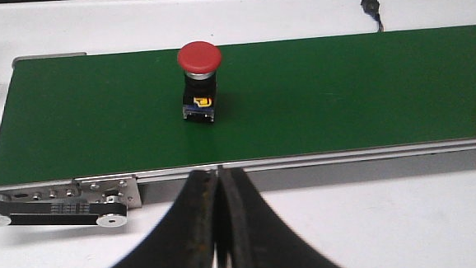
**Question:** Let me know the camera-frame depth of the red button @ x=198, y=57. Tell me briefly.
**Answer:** The depth of the red button @ x=198, y=57 is 13.3 inches.

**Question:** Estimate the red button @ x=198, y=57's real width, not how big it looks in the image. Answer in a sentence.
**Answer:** Side to side, the width of the red button @ x=198, y=57 is about 1.4 inches.

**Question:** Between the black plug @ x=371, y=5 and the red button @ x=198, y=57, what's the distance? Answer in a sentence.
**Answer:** The real-world distance between the black plug @ x=371, y=5 and the red button @ x=198, y=57 is approximately 14.3 inches.

